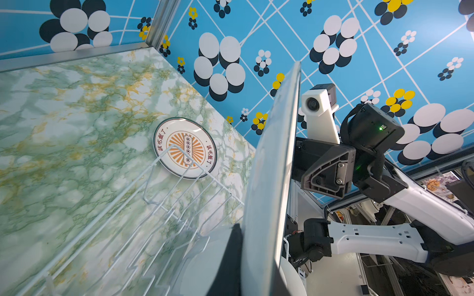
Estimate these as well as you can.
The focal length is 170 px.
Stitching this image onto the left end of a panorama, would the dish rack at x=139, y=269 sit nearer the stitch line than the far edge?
no
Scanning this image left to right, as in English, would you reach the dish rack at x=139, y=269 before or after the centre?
before
